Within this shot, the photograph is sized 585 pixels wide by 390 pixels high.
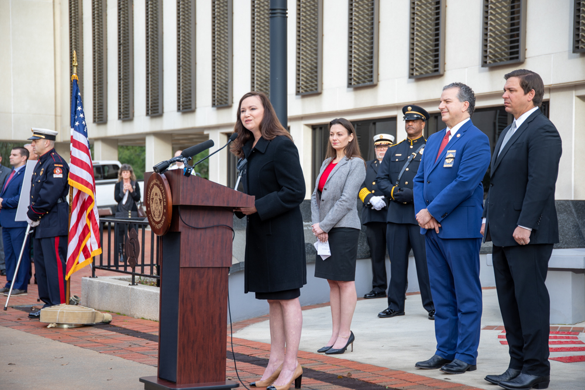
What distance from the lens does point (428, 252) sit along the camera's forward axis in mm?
5172

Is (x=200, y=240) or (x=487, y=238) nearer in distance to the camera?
(x=200, y=240)

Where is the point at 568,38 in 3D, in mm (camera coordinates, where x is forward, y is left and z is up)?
(11273, -4708, 2670)

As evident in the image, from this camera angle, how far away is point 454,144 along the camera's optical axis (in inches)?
195

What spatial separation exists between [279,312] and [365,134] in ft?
38.8

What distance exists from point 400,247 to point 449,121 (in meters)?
2.44

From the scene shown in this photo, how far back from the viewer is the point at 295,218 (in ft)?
14.4

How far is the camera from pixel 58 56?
2816 centimetres

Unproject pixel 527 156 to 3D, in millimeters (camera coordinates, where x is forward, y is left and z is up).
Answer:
(4453, -1580, 256)

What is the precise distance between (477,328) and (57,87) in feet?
88.2

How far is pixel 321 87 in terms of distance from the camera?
1638cm

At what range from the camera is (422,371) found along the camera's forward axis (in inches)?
193

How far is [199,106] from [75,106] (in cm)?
1315

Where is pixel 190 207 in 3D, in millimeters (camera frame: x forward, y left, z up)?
(3848, 593, -75)

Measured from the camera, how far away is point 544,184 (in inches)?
169

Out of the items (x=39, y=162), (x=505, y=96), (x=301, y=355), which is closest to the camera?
(x=505, y=96)

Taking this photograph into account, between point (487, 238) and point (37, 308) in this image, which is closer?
point (487, 238)

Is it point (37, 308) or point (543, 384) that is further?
point (37, 308)

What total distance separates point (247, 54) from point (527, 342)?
1528cm

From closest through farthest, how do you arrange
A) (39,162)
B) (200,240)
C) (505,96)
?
(200,240) → (505,96) → (39,162)

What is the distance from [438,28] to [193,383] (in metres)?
11.2

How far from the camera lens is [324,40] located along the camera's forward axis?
16.1 metres

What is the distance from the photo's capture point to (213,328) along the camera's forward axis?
3.94 meters
